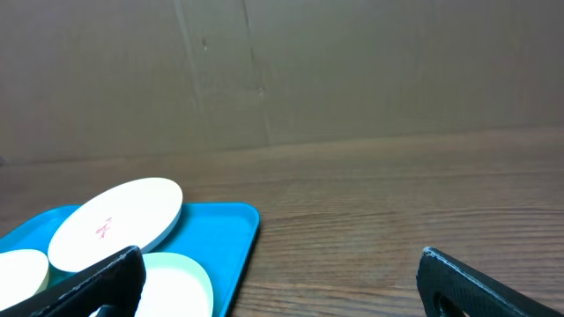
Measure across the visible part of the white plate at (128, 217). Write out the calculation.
Actual size ≈ 18.5 cm
Edge pixels: (50, 242), (180, 204)
Size in the image = sqrt((180 - 50)^2 + (242 - 204)^2) = 135 px
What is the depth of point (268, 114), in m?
0.618
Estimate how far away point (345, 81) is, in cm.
55.7
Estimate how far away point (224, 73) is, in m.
0.599
